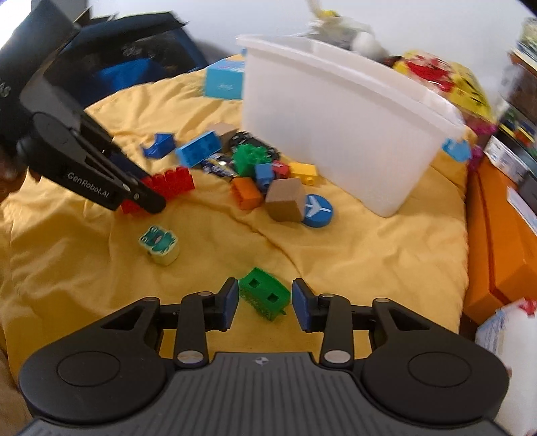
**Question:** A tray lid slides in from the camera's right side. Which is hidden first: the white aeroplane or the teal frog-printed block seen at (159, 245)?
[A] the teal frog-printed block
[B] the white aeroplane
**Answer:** B

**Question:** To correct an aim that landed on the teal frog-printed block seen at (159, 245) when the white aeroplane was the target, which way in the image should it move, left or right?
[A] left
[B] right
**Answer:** B

